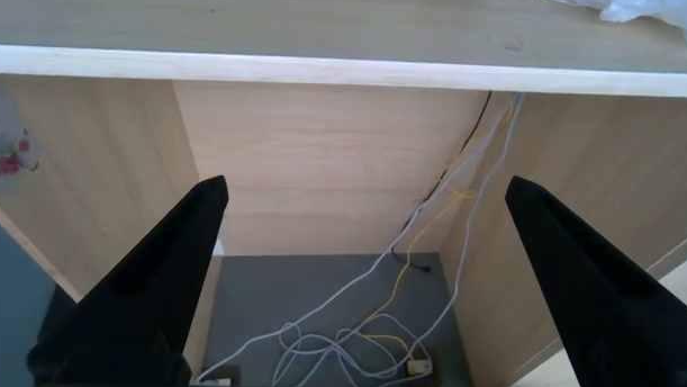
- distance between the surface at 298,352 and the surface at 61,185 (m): 0.77
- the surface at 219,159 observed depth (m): 0.91
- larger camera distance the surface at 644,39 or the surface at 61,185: surface at 61,185
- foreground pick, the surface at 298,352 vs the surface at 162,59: surface at 162,59
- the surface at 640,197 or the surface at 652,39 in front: surface at 652,39
